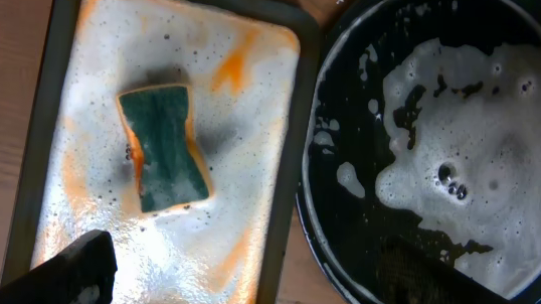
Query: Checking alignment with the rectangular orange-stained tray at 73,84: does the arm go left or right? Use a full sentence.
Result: The side of the gripper that the rectangular orange-stained tray at 73,84 is on is the left.
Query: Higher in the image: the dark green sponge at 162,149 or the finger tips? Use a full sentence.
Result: The dark green sponge at 162,149 is higher in the image.
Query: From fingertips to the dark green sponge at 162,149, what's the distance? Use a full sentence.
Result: The separation between the fingertips and the dark green sponge at 162,149 measures 153 mm.
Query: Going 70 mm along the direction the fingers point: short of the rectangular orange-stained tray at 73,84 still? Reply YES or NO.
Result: YES
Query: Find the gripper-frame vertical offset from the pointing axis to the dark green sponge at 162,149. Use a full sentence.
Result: The up/down offset of the dark green sponge at 162,149 from the tool axis, in the tool frame, is 41 mm down.
